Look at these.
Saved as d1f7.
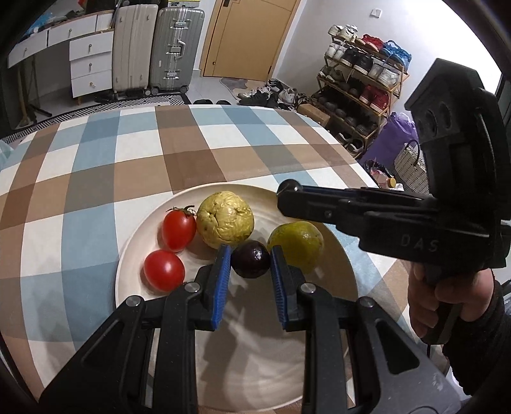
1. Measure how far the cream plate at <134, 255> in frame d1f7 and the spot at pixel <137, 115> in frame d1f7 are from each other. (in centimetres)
around 30.0 centimeters
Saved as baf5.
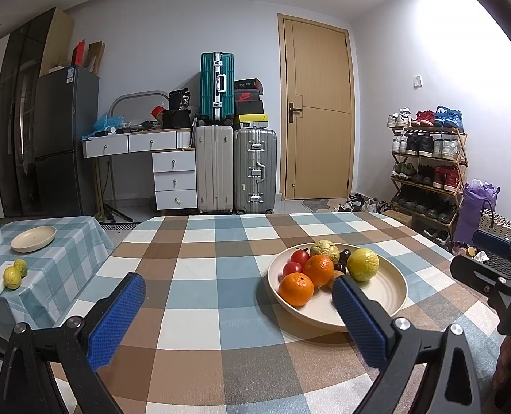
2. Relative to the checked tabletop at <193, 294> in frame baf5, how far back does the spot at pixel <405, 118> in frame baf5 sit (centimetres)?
around 131.4 centimeters
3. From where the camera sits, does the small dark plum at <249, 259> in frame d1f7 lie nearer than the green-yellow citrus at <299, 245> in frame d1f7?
yes
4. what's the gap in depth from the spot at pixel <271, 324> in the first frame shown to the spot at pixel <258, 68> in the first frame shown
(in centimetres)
around 212.2 centimeters
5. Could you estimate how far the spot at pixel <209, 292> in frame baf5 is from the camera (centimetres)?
around 32.0 centimeters
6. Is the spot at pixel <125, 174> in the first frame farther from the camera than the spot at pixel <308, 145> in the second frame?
no
